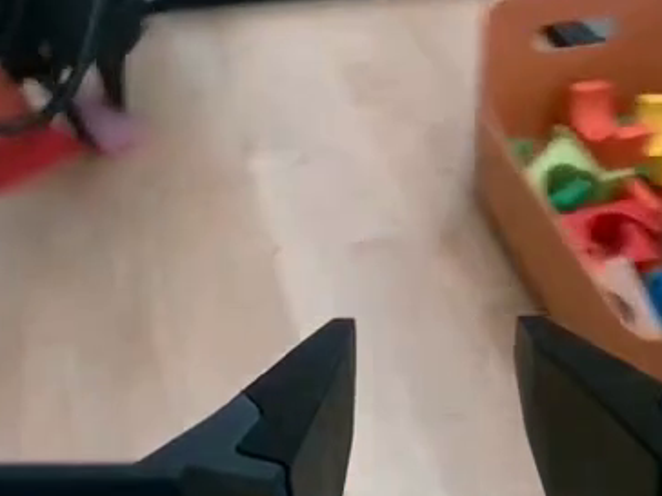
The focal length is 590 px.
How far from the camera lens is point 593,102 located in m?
0.39

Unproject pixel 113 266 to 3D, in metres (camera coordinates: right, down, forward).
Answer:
(-0.129, 0.011, 0.363)

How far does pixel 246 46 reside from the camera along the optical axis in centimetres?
52.0

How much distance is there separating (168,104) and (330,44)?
6.17 inches

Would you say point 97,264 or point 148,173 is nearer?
point 97,264

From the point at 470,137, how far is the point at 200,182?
0.668ft

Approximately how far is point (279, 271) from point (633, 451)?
0.31 meters

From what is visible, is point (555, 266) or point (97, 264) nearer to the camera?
point (555, 266)

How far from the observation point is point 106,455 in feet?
0.95

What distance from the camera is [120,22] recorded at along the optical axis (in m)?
0.33

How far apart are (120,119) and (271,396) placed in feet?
1.32

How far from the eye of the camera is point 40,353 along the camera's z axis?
32.5cm

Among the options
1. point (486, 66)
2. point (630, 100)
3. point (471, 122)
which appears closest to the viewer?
point (486, 66)

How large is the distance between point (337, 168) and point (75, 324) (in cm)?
19.6

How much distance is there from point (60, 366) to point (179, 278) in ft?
0.25

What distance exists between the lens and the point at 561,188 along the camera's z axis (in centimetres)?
37.5

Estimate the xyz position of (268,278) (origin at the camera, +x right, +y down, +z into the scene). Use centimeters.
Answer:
(-3.7, 1.8, 35.9)

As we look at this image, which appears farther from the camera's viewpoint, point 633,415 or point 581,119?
point 581,119

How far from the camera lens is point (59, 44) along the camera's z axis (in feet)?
1.08

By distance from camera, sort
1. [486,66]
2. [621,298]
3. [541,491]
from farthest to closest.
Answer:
[486,66] → [621,298] → [541,491]

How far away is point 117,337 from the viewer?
0.33 meters

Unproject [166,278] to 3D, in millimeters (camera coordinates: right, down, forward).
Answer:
(-96, 18, 358)

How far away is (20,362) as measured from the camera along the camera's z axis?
12.67 inches
